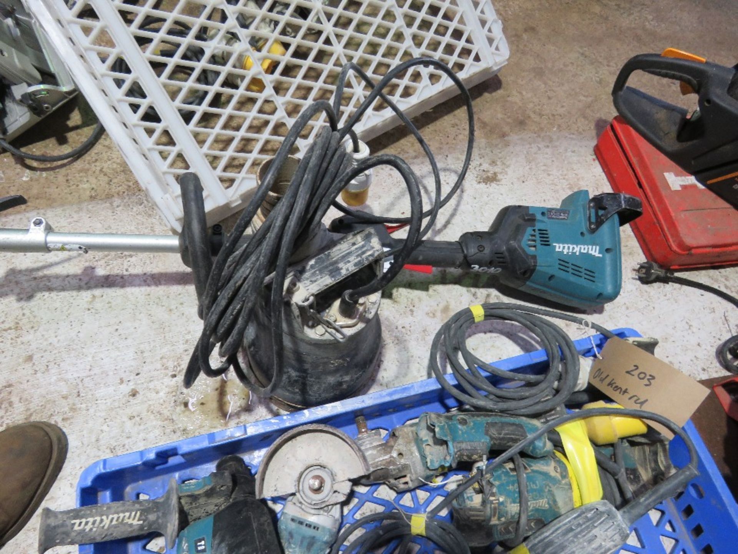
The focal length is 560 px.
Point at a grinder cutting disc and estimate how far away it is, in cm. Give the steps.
Location: (311, 465)
Endpoints: (258, 474), (365, 456)
Size in pixels = sqrt((365 - 258)**2 + (474 - 456)**2) = 109 px
Real size ~ 12.6 cm
Distance from the camera = focal length * real size / size in pixels = 560 * 12.6 / 109 = 64.7 cm
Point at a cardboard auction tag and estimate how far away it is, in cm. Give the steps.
Location: (645, 382)
Endpoints: (595, 357), (696, 407)
Size in pixels = sqrt((696 - 595)**2 + (407 - 357)**2) = 113 px
Real size ~ 13.6 cm
Distance from the camera = focal length * real size / size in pixels = 560 * 13.6 / 113 = 67.4 cm
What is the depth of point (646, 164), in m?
0.902
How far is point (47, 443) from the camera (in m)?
0.697
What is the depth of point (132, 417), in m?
0.745
